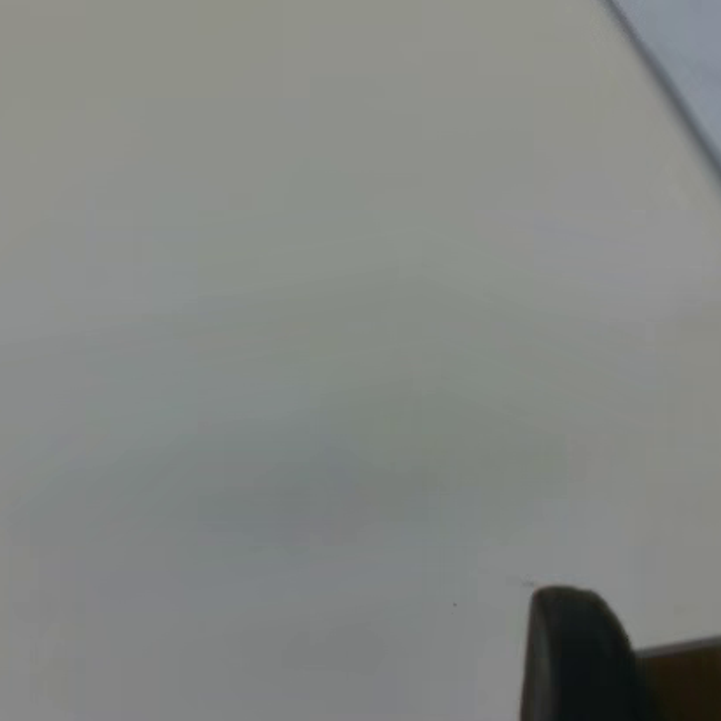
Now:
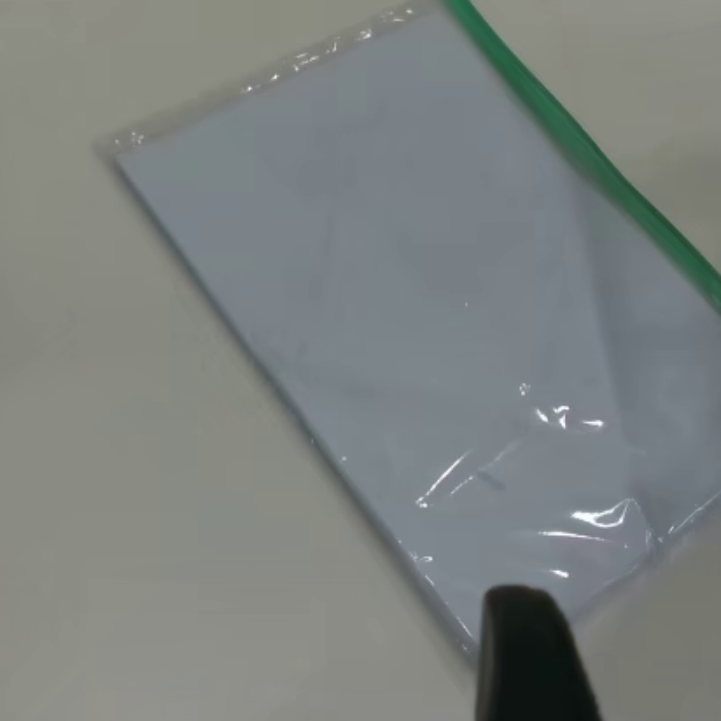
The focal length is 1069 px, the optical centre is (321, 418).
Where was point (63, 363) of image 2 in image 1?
[477, 40]
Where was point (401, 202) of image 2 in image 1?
out of view
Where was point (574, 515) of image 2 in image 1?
out of view
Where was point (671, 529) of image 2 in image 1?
out of view
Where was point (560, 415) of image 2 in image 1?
out of view
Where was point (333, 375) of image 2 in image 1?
[706, 54]
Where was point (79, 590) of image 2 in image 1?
[467, 190]
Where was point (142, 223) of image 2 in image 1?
out of view
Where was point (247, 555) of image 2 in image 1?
[608, 182]
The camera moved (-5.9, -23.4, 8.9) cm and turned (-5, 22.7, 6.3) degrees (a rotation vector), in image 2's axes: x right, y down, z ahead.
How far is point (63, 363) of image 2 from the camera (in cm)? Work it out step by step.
In image 1: (477, 40)
Lens distortion: small
With the camera's turn undone = (477, 40) rotated by (5, -22.7, -6.3) degrees = (-7, -74)
Parallax in y = -74 − 363 = -437 px
Pixels from centre = -74 − 418 = -492 px
Depth = (focal length × move down − pixels from centre × move ahead) ÷ parallax = (1069 × (-23.4) − (-492) × 8.9) ÷ (-437) = (-25014.6 − (-4378.8)) ÷ (-437) = -20635.8 ÷ (-437) = 47.2 cm
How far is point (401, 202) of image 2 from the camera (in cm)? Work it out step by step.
In image 1: out of view, so can't triangulate
Depth ≈ 53.4 cm
